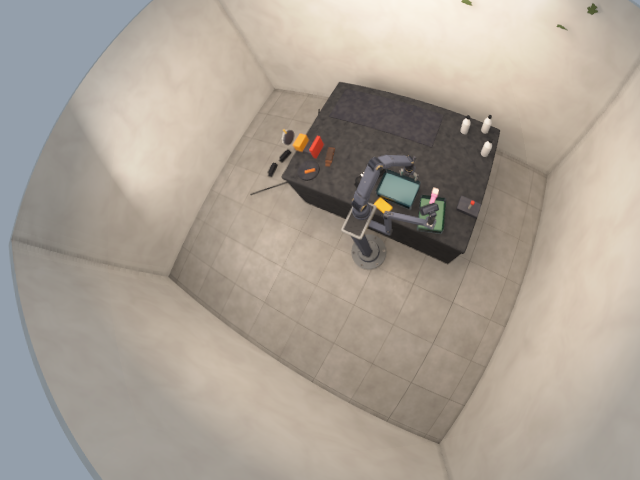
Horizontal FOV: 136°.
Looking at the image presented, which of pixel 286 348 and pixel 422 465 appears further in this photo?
pixel 286 348

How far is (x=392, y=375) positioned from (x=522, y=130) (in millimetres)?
2829

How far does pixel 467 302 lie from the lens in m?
2.357

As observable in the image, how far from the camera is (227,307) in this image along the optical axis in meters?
3.051

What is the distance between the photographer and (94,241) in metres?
2.201

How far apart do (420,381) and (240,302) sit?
7.091 ft

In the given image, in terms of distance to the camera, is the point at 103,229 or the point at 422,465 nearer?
the point at 422,465

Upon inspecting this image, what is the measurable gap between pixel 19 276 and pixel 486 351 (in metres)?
4.108

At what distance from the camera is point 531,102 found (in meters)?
1.686

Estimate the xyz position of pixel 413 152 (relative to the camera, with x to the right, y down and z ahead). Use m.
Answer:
(0.792, -0.741, 2.116)

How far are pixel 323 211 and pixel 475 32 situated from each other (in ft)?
7.738

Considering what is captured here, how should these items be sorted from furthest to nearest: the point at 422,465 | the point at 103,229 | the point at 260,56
the point at 260,56
the point at 103,229
the point at 422,465

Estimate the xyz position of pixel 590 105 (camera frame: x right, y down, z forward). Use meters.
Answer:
(2.243, -1.115, 1.222)

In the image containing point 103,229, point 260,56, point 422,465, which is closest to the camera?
point 422,465

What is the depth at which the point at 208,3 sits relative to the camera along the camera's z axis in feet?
6.641

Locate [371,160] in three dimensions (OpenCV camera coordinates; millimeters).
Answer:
(284, -438, 1429)

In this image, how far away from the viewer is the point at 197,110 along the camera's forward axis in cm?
275.8

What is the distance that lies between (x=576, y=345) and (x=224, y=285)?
342.3cm

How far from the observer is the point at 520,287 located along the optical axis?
2.217 m

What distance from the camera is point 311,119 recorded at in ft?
11.028

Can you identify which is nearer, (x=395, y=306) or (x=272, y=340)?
(x=395, y=306)

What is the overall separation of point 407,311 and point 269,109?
3.274 meters

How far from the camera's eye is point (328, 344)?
264.0 cm
